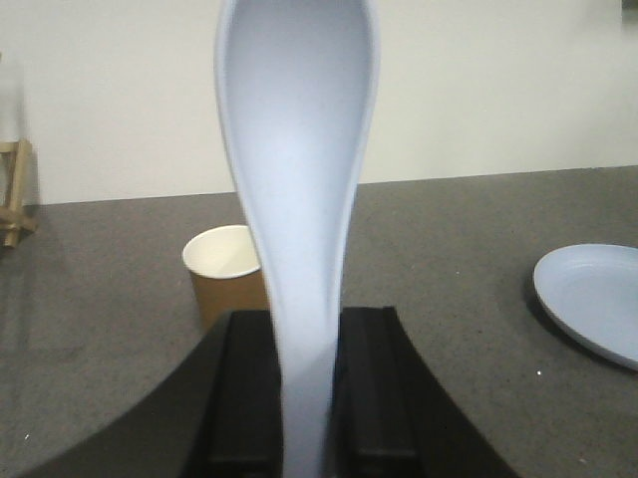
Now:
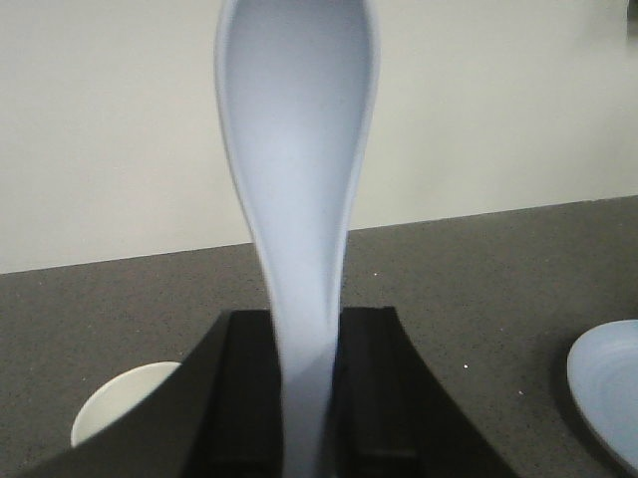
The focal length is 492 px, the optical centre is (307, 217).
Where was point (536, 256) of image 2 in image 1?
[531, 205]
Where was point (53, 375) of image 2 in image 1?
[141, 261]
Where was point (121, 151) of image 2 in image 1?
[193, 102]
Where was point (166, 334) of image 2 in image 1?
hidden
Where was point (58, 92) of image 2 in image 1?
[150, 52]
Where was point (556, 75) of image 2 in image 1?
[557, 53]
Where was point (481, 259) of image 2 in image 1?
[484, 205]
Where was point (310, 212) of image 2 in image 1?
moved
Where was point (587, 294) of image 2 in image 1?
[569, 232]
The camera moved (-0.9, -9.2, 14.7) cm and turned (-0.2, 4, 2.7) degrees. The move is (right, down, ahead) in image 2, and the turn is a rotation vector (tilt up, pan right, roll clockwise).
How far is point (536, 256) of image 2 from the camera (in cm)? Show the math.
Same point in image 1: (531, 205)
Lens distortion: small
Without the rotation = (531, 205) rotated by (0.2, -4, -2.7) degrees = (490, 194)
Shift in y = 194 - 256 = -62 px
Pixels from centre = 194 - 217 = -23 px
Depth = (focal length * move down - pixels from centre * move ahead) / shift = (492 * (-9.2) - (-23) * 14.7) / (-62) = (-4526.4 - (-338.1)) / (-62) = -4188.3 / (-62) = 67.6 cm
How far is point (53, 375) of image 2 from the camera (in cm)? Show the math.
Same point in image 1: (141, 261)
Lens distortion: small
Without the rotation = (141, 261) rotated by (0.2, -4, -2.7) degrees = (104, 269)
Shift in y = 269 - 375 = -106 px
Pixels from centre = 269 - 217 = 52 px
Depth = (focal length * move down - pixels from centre * move ahead) / shift = (492 * (-9.2) - 52 * 14.7) / (-106) = (-4526.4 - 764.4) / (-106) = -5290.8 / (-106) = 49.9 cm
